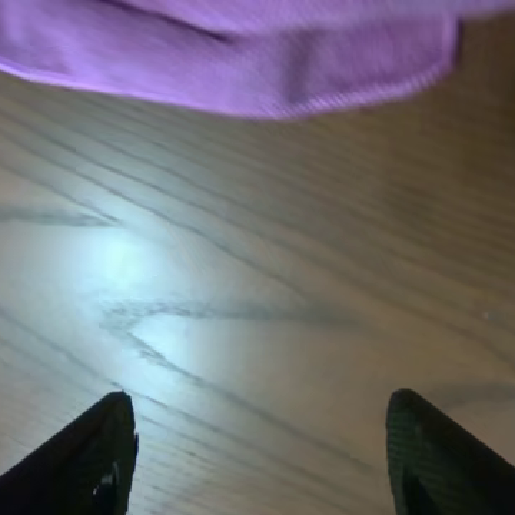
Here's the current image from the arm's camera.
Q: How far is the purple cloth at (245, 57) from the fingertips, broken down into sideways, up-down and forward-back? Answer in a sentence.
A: To touch the purple cloth, the robot must shift its gripper 0.1 inches left, 2.6 inches up and 3.7 inches forward.
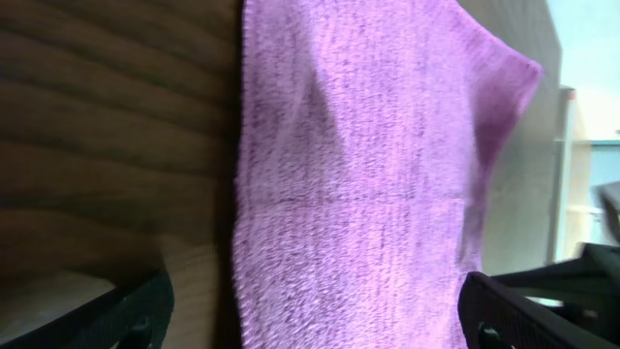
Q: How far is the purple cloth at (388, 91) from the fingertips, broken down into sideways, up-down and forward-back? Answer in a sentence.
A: To touch the purple cloth, the robot must shift its gripper 1.8 inches right, 1.4 inches up and 4.6 inches forward.
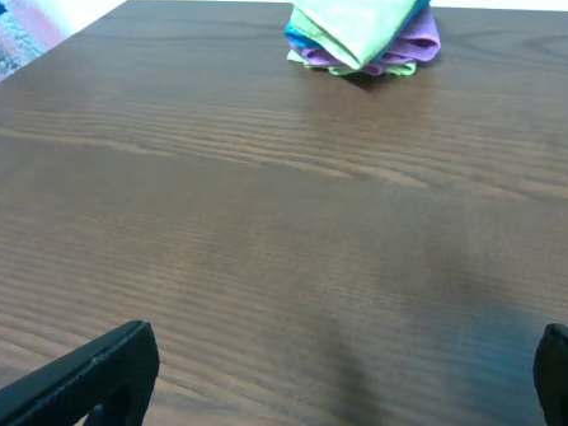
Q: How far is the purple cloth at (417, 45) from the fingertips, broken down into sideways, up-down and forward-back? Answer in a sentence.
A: To touch the purple cloth, the robot must shift its gripper 3.0 inches right, 1.0 inches up and 14.8 inches forward.
